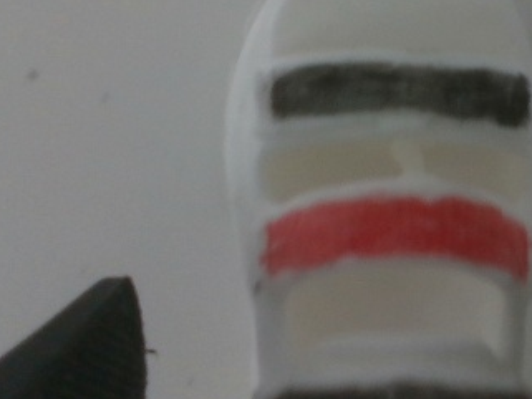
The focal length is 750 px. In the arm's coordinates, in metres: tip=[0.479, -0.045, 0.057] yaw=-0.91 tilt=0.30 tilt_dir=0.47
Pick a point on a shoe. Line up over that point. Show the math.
Shoe: pixel (393, 235)
Going straight down, the gripper lands at: (384, 319)
Error right in the picture ≈ 0.000 m
Error up in the picture ≈ 0.016 m
Picture right, in the arm's axes = (cos(yaw), sin(yaw)) = (cos(-0.91), sin(-0.91)) = (0.614, -0.790)
Picture up, in the arm's axes = (-sin(yaw), cos(yaw)) = (0.790, 0.614)
Move = error right * picture right + error up * picture up = 0.000 * (0.614, -0.790) + 0.016 * (0.790, 0.614) = (0.013, 0.010) m
New position = tip + move = (0.479, -0.045) + (0.013, 0.010) = (0.492, -0.035) m
Distance to move = sqrt(0.013^2 + 0.010^2) = 0.016 m
Already lined up (within 0.02 m)? 0.016 < 0.02, so yes
